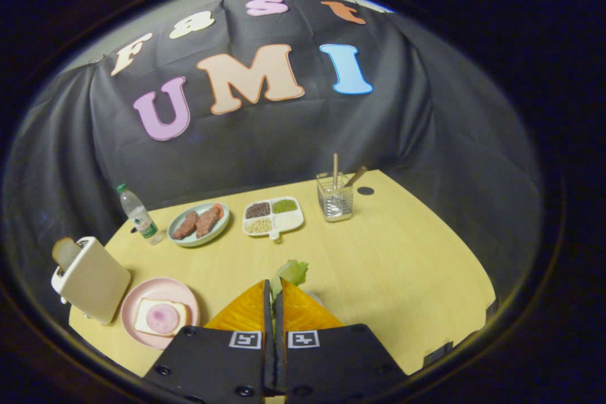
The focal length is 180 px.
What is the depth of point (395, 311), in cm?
20.8
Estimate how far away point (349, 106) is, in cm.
59.3
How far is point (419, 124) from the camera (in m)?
0.534
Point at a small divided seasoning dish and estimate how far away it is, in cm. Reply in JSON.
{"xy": [273, 216], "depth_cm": 51.1}
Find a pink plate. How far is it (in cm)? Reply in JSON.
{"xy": [158, 288], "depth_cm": 32.2}
